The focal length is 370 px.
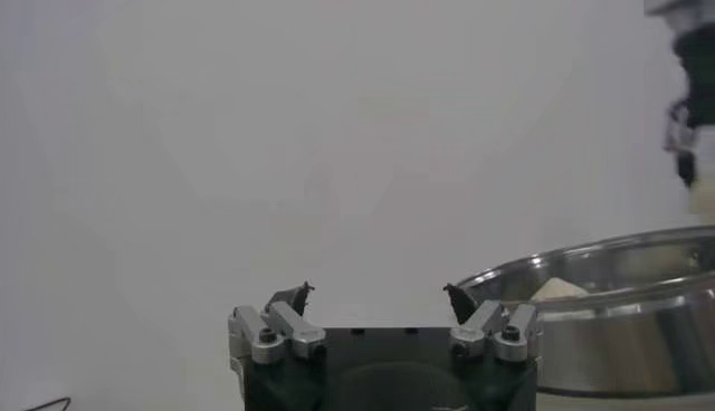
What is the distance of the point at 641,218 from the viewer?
69.2 cm

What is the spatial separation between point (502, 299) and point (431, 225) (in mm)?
211

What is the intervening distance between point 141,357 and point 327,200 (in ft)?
1.33

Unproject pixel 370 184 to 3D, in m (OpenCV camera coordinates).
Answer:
(0.019, -0.039, 0.645)

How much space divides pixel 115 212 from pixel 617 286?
74.6 centimetres

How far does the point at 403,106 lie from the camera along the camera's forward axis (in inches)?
25.62

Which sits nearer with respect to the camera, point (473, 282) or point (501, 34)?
point (473, 282)

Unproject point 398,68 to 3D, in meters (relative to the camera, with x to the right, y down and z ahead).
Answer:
(0.069, -0.245, 0.650)

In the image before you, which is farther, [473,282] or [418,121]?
[418,121]

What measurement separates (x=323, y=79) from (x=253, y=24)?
0.496ft

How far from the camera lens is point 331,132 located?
63.8cm

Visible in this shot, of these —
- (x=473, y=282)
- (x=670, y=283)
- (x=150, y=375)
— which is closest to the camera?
(x=670, y=283)

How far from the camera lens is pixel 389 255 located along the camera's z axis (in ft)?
2.12

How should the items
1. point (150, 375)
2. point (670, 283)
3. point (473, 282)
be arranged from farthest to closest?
1. point (150, 375)
2. point (473, 282)
3. point (670, 283)

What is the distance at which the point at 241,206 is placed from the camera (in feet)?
2.05

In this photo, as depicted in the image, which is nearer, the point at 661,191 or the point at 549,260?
the point at 549,260

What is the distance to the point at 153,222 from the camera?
61.0 centimetres

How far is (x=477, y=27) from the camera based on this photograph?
664mm

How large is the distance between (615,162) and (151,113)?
84.0 centimetres

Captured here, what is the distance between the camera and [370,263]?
64.4 centimetres

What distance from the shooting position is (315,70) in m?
0.64

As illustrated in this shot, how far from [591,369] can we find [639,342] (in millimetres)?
36

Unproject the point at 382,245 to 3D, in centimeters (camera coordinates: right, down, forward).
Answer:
(4.1, 6.7, 64.7)
